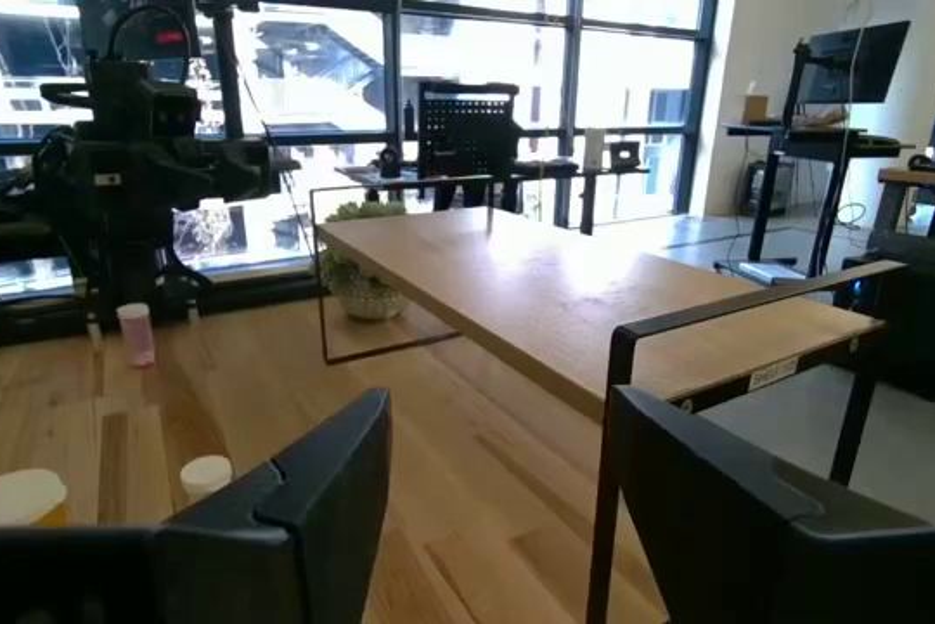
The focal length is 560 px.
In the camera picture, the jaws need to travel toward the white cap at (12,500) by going down.
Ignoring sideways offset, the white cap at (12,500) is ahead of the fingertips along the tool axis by 0.134 metres.
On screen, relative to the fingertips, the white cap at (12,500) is lower.
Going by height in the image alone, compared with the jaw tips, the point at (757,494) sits lower.
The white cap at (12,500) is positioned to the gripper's left.
